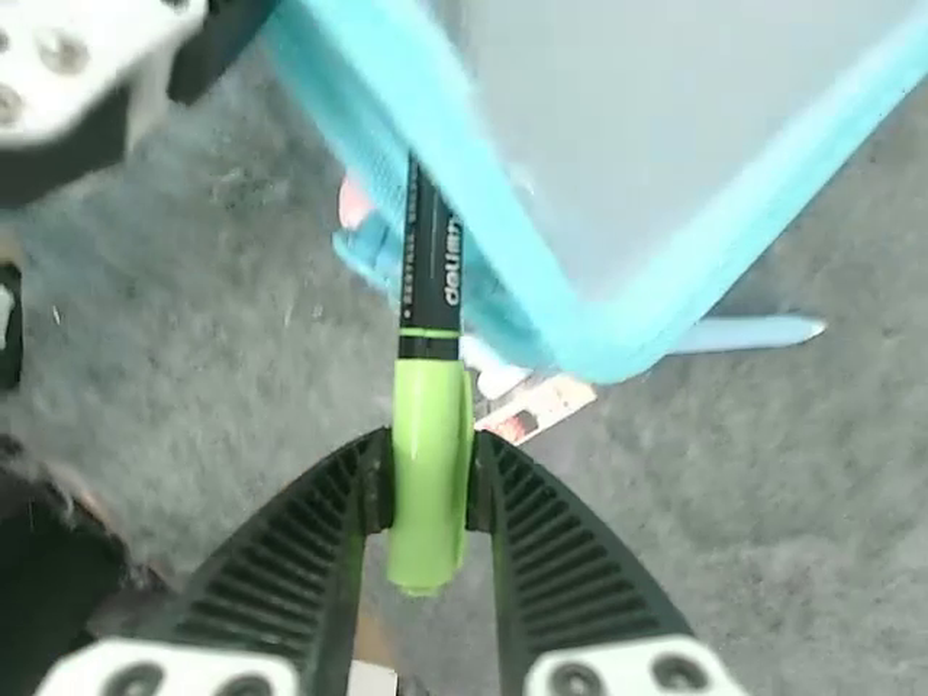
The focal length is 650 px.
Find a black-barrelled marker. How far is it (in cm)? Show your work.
Pixel: (428, 370)
Opposite edges: (429, 595), (437, 192)
Size in the image = √((437 - 429)² + (595 - 192)²) = 403 px
Actual size ≈ 8.3 cm
Distance from the camera = focal length · actual size / size in the image = 650 · 8.3 / 403 = 13.4 cm
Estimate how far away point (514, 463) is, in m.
0.121
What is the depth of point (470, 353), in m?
0.239
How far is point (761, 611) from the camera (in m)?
0.281
